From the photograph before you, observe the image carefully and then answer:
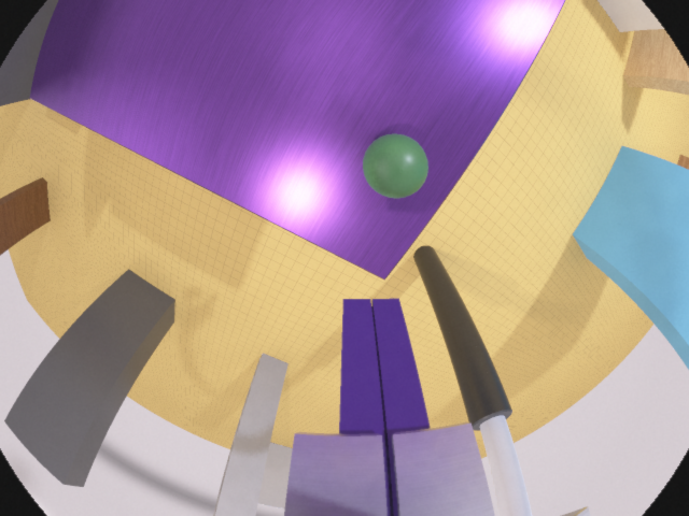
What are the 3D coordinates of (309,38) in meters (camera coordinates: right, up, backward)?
(-0.023, 0.144, -0.114)

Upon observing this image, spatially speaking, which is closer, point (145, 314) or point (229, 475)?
point (229, 475)

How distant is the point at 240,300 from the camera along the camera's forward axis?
1.07 meters

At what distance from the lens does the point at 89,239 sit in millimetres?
936

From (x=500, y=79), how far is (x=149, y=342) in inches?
56.24

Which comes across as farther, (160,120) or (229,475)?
(229,475)

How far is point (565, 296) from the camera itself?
100.2 cm

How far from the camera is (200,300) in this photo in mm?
1087

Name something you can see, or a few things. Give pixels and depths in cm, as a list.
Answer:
- ball (395, 166): 12.1 cm

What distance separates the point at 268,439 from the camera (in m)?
0.87

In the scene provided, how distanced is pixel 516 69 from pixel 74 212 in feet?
6.49

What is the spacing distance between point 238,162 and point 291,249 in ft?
2.55

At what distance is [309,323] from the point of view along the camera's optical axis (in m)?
1.11

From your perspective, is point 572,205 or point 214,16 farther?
point 572,205

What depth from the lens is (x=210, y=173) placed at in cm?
16.2

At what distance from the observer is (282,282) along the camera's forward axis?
1001 millimetres

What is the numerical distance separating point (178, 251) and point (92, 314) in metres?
0.59

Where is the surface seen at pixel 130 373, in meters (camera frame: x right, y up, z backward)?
(-0.984, -0.533, -0.731)
